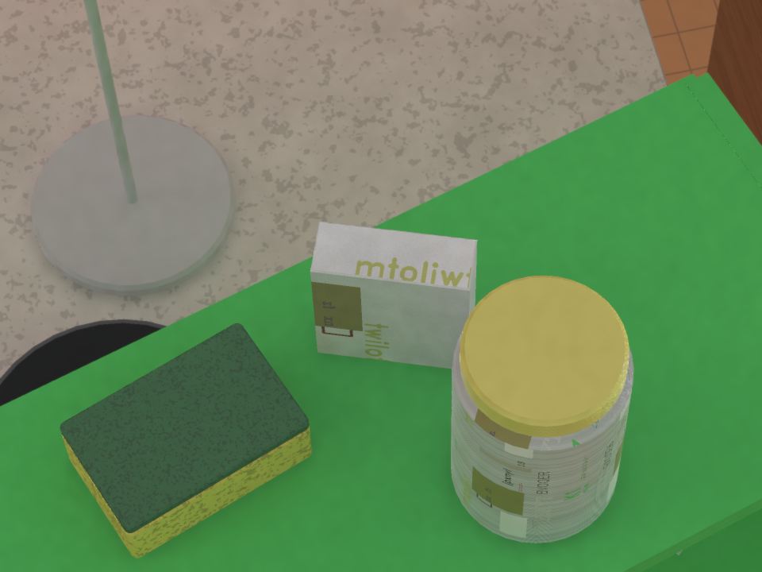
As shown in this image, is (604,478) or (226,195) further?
(226,195)

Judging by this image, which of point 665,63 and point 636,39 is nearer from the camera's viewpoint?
point 636,39

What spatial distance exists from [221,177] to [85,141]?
11.0 centimetres

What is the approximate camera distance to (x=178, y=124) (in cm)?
183.4

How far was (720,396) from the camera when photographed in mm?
1178

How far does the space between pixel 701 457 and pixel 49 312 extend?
2.399ft

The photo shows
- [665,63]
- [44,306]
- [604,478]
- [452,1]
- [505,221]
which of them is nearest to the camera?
[604,478]

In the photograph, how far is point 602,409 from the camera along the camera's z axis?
1.04 metres

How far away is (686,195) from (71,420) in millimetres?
335

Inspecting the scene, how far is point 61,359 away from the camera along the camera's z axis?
5.565 ft

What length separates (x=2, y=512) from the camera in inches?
45.53

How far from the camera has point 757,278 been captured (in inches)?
47.62

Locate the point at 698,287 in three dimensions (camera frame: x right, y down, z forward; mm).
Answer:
(159, 1, 1208)

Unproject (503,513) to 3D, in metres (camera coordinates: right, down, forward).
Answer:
(0.057, 0.105, 1.115)

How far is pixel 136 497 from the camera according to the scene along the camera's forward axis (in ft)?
3.67

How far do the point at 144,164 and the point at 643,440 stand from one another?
2.414 feet

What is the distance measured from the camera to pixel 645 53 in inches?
73.75
